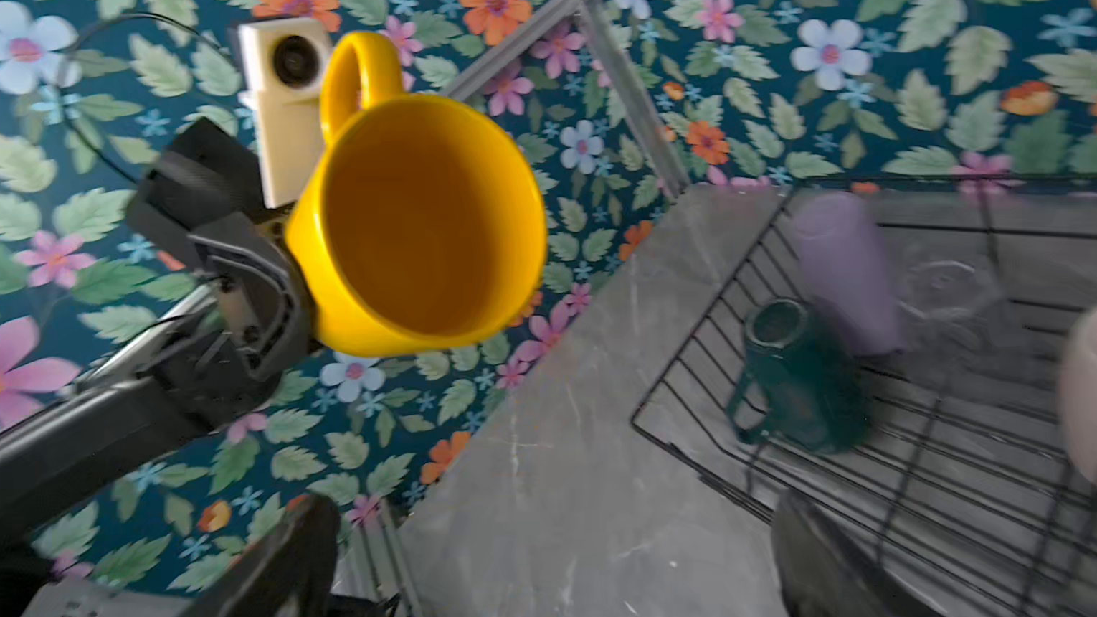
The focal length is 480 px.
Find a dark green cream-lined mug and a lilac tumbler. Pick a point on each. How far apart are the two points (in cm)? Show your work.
Dark green cream-lined mug: pixel (801, 369), depth ~ 37.6 cm
Lilac tumbler: pixel (839, 246), depth ~ 40.9 cm
Gap across the image ~ 10.2 cm
Depth gap = 40.9 - 37.6 = 3.3 cm
Distance = sqrt(gap across the image**2 + depth gap**2) = sqrt(10.2**2 + 3.3**2) = 10.7 cm
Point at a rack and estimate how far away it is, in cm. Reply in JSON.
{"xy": [1069, 578], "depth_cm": 30.0}
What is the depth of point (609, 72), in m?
0.87
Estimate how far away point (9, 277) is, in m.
0.53
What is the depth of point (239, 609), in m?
0.07
